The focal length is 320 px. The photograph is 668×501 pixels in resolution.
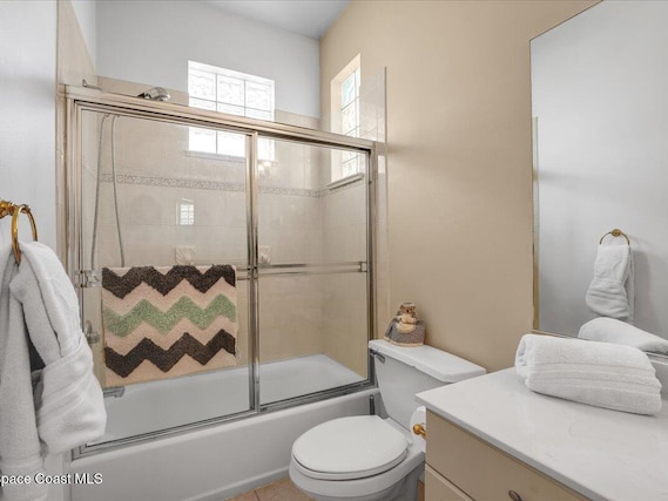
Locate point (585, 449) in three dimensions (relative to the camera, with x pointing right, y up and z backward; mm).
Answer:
(478, -382, -640)

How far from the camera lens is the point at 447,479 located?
784 millimetres

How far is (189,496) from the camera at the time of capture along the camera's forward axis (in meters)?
1.38

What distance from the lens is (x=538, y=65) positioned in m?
1.13

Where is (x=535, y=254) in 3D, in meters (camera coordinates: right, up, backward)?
(0.69, -0.01, -1.14)

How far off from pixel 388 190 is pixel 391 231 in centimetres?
24

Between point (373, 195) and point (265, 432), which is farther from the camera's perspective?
point (373, 195)

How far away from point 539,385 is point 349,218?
4.51 feet

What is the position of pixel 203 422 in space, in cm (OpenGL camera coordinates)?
(-62, -82, -151)

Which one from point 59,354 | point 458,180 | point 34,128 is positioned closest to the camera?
point 59,354

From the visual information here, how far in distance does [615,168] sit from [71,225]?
6.27 feet

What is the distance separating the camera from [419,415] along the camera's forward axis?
1.16 metres

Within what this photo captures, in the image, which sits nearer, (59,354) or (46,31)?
(59,354)

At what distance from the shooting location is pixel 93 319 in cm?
133

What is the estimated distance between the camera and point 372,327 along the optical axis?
201cm

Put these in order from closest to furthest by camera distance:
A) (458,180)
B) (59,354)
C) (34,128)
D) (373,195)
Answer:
(59,354), (34,128), (458,180), (373,195)

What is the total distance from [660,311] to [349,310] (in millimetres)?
1417

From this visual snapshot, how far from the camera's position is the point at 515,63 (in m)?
1.21

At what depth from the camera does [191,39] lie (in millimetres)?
2189

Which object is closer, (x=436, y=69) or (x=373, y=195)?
(x=436, y=69)

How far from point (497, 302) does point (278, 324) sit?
3.79ft

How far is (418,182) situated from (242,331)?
1203 millimetres

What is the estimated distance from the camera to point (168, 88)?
213 centimetres
